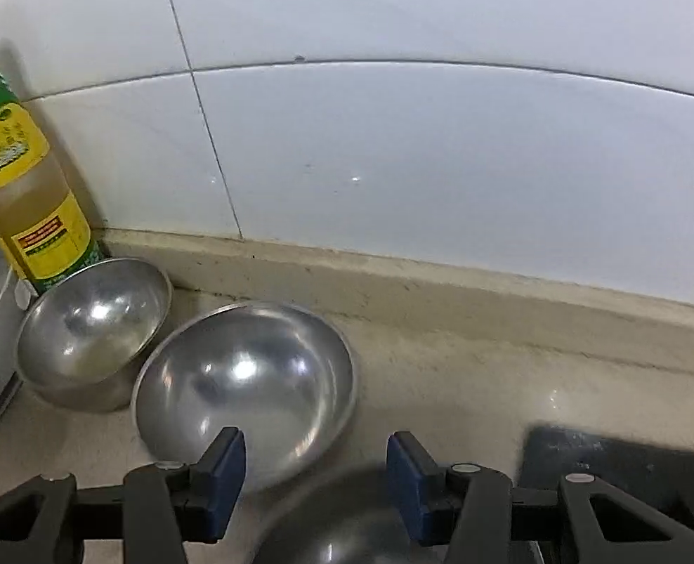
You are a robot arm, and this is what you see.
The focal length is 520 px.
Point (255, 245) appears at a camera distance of 13.7 inches.
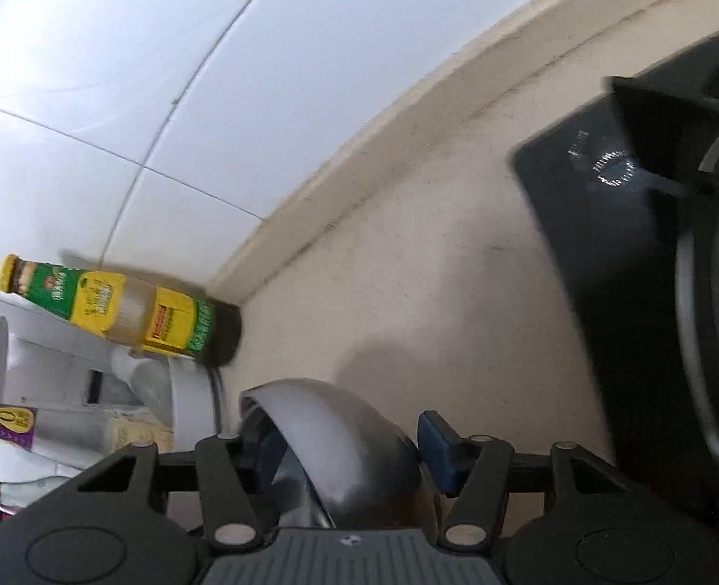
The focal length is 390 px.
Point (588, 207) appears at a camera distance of 6.7 inches.
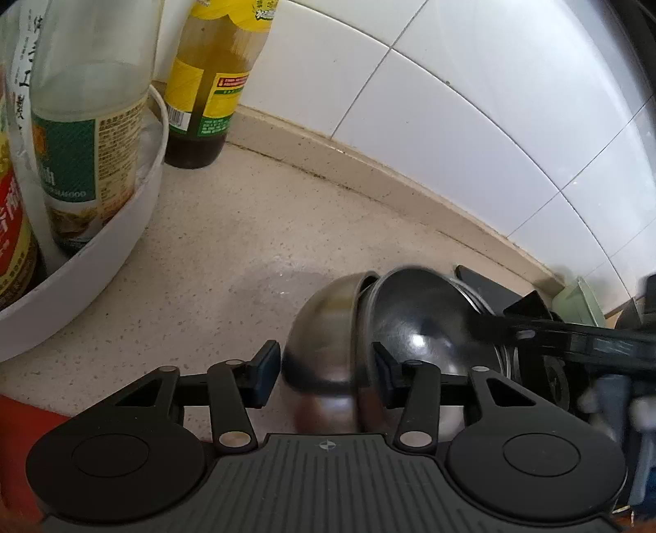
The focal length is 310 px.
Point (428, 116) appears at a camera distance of 11.3 inches.
